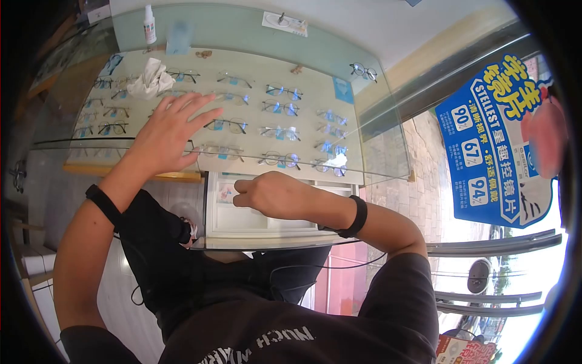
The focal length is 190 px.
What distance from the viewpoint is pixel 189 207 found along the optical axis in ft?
3.339

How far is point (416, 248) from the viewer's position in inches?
11.53

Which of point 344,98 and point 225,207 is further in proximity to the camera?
point 344,98

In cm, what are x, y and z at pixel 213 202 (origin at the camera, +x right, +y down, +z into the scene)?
(-21.2, 4.2, 49.1)

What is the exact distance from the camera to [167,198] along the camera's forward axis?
96.6cm

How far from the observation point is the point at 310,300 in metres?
1.201

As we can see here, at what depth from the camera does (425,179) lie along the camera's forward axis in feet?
8.684

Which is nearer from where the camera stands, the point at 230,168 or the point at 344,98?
the point at 230,168

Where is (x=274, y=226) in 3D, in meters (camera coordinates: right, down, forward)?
(-0.046, 0.120, 0.562)

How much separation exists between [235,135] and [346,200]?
0.376m

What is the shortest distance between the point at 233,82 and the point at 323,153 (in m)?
0.401

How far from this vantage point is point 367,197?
2029mm

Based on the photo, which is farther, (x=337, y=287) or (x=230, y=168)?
(x=337, y=287)

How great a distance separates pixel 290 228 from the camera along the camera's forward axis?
56.6 cm

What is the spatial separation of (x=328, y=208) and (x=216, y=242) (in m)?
0.336

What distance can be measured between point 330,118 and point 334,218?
49.6 centimetres

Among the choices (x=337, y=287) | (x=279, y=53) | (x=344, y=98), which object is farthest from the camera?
(x=337, y=287)

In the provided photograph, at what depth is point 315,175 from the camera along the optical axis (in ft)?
2.041

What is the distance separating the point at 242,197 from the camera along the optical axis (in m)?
0.308

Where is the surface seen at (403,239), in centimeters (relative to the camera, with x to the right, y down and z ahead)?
(21.7, 10.0, 29.7)

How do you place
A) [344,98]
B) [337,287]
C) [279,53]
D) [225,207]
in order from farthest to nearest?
[337,287], [344,98], [279,53], [225,207]

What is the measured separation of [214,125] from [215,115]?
0.796ft

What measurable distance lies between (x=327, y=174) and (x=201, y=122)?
46.8 centimetres
